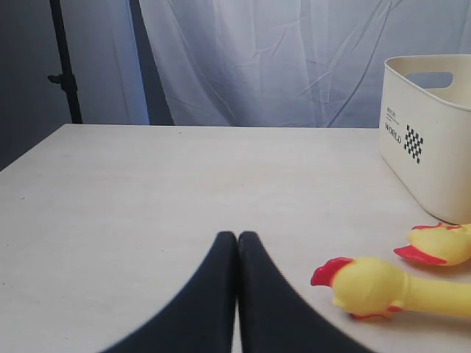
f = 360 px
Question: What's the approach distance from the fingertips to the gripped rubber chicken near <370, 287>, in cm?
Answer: 13.9 cm forward.

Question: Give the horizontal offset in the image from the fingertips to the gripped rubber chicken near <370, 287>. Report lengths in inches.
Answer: My estimate is 4.2 in to the right.

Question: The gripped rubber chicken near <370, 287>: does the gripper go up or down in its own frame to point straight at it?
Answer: Go down.

